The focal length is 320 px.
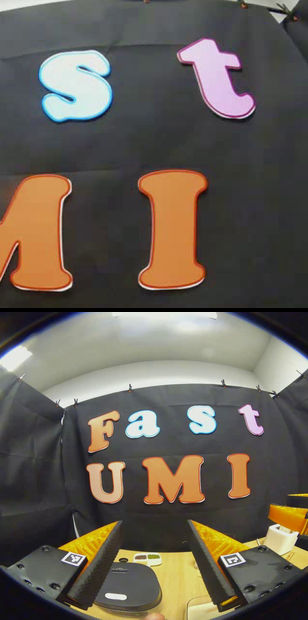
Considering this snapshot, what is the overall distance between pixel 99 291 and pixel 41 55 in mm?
712

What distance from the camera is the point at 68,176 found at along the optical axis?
712mm

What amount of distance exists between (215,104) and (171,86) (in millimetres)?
126

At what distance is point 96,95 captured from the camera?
782mm

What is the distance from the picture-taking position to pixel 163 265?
0.69 m

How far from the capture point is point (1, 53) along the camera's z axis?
795mm

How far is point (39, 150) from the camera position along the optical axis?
0.72 meters

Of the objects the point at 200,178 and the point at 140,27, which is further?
the point at 140,27

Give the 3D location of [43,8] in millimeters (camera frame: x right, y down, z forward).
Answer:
(-277, -538, 866)

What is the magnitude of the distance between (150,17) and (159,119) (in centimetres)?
38.4

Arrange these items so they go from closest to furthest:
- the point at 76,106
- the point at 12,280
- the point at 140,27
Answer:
the point at 12,280
the point at 76,106
the point at 140,27

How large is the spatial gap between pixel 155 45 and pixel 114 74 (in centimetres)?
17.5

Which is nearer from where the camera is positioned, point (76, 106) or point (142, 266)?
point (142, 266)

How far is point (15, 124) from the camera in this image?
73.3 centimetres

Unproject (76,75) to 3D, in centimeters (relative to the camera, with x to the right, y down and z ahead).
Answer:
(-18.7, -23.7, 79.4)

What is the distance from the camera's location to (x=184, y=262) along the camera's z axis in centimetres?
69.6

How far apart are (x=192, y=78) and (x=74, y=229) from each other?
542 mm

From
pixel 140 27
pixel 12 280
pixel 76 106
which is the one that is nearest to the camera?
pixel 12 280

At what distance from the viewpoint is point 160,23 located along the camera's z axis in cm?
89.0

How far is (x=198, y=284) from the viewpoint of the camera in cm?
68.7

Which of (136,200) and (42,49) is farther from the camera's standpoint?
(42,49)

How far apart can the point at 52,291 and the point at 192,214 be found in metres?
0.39

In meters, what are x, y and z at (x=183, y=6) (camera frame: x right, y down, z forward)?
(0.169, -0.535, 0.931)
